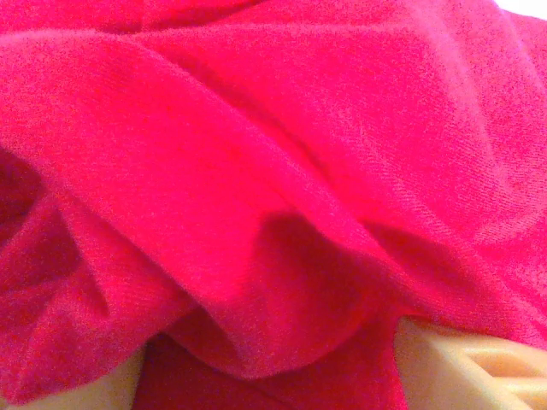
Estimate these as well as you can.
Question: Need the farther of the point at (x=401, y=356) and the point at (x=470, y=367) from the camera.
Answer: The point at (x=401, y=356), by depth.

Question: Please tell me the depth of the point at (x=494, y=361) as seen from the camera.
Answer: It's 7.0 centimeters away.

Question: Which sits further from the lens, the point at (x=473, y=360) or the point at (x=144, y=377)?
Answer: I'd go with the point at (x=144, y=377).

